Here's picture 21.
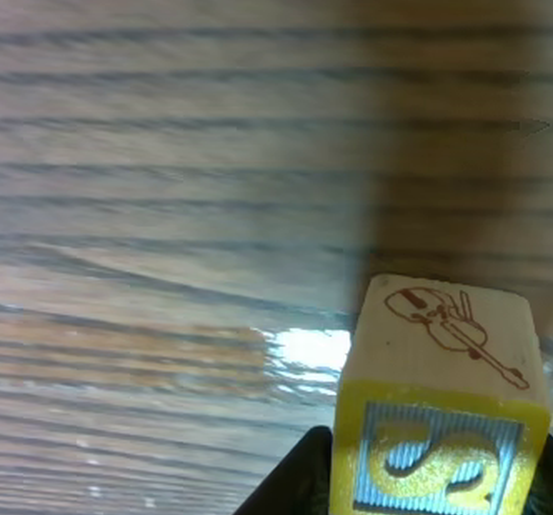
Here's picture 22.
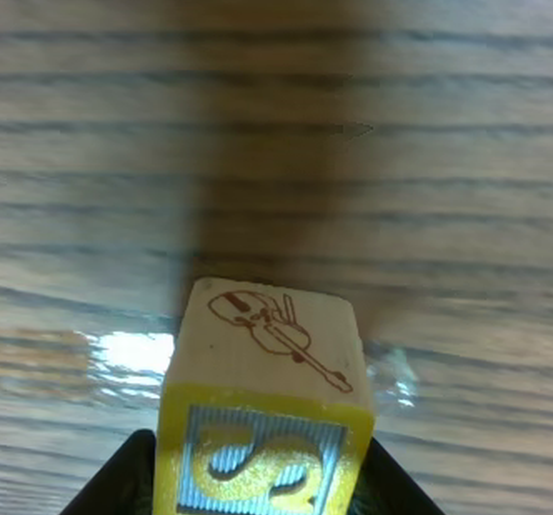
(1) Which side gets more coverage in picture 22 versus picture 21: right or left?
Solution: Right
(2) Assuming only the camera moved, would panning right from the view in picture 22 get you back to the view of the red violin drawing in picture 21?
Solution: No
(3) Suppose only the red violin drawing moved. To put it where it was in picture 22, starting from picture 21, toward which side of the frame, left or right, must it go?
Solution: Left
